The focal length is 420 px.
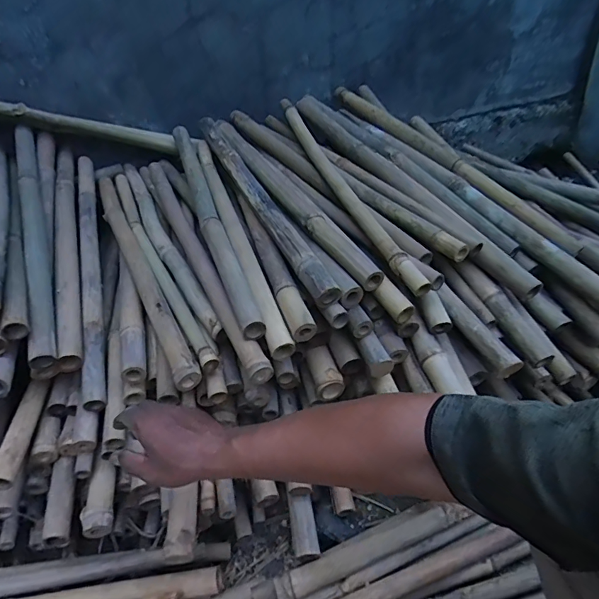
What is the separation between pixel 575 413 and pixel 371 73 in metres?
0.931

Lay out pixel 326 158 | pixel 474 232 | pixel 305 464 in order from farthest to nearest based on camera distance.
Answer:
pixel 326 158
pixel 474 232
pixel 305 464

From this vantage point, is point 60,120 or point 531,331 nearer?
point 531,331

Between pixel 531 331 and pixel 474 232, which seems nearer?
pixel 531 331

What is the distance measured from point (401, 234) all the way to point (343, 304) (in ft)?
0.550

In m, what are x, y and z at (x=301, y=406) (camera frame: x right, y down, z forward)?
(0.003, 0.172, 0.677)

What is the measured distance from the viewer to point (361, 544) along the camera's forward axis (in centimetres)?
62.4

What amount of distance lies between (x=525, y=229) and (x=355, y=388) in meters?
0.399

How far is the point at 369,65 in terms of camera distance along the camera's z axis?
97.0 centimetres

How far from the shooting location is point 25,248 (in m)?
0.698

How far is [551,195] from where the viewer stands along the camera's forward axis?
3.085 feet

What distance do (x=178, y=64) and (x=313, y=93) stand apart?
0.306 m

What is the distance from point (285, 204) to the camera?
2.421 ft

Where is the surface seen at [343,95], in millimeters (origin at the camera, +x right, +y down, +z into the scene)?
(97, -454, 938)

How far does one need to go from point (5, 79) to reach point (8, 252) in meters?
0.466

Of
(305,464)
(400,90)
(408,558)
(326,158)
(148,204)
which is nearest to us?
(305,464)

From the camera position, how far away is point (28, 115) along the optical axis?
86.7 cm

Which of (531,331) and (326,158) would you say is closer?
(531,331)

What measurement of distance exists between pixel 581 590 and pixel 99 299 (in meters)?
0.721

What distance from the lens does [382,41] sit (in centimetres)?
94.4

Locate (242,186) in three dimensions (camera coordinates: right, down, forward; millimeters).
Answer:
(-102, -203, 756)

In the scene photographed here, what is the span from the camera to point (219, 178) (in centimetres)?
84.1

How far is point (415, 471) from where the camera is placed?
34.1cm
